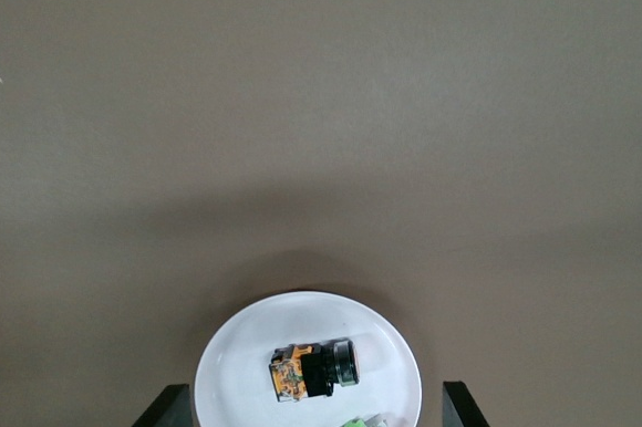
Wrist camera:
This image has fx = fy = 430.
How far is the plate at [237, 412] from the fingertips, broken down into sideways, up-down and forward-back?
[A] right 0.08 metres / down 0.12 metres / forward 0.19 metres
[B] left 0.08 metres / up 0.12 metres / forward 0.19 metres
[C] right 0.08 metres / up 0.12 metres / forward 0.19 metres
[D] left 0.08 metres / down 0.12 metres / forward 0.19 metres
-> [D] left 0.08 metres / down 0.12 metres / forward 0.19 metres
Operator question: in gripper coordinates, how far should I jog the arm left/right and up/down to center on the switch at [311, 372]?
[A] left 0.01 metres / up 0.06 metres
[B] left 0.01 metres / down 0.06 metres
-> [B] left 0.01 metres / down 0.06 metres
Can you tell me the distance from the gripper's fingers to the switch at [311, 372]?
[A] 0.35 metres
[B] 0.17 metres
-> [B] 0.17 metres
